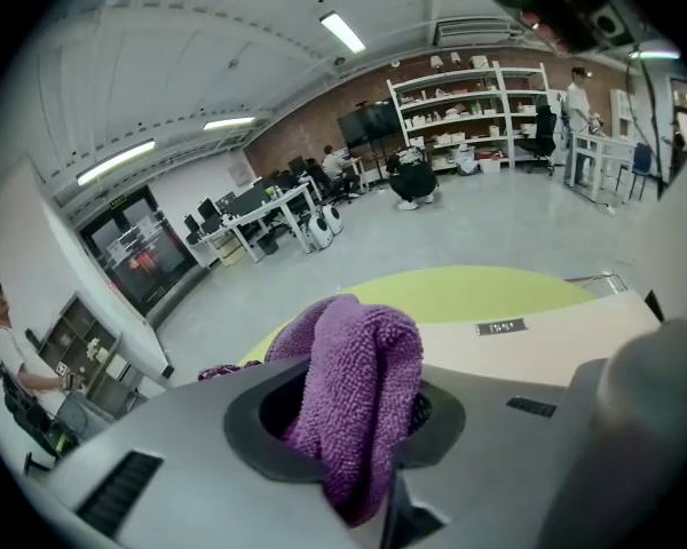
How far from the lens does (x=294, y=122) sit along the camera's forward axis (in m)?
3.194

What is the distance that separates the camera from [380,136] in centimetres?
269.9

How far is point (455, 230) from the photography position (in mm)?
1400

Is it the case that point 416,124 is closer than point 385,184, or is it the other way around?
point 416,124

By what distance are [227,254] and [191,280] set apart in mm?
1348

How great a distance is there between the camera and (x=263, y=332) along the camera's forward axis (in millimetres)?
1305

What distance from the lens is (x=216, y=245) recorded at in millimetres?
2815

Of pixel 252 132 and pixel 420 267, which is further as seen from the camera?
pixel 252 132

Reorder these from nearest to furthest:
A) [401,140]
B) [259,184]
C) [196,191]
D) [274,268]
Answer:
[259,184], [274,268], [401,140], [196,191]

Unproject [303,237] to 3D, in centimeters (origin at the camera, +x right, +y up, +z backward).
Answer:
(-47.5, 44.5, -199.6)

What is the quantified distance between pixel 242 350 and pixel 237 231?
1.793 m

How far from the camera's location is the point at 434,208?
1.845 meters

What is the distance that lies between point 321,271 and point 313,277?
0.098 meters

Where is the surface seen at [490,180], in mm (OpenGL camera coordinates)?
(2275, 1445, -1932)

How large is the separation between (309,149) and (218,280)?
3.586m

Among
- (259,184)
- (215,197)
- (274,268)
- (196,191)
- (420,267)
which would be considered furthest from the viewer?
(215,197)

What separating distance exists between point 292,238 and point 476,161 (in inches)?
136.97

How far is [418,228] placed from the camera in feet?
5.424

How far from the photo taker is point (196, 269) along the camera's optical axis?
10.899 feet

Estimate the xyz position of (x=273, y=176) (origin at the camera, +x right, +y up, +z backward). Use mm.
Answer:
(-1236, 1700, -2614)

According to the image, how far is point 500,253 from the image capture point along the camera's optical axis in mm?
990

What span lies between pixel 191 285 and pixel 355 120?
15.964 ft

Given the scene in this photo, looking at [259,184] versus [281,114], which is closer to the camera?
[259,184]
